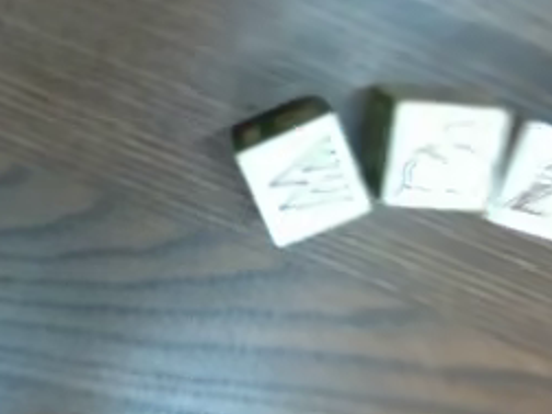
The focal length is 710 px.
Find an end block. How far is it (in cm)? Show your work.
Location: (305, 176)
Edges: (249, 190), (350, 148)
Size in pixels = sqrt((350 - 249)^2 + (190 - 148)^2) = 109 px
True size: about 3.0 cm
Depth = focal length * true size / size in pixels = 710 * 3.0 / 109 = 19.5 cm
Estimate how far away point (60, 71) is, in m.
0.217
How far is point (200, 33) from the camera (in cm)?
21.3
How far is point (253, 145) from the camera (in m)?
0.197
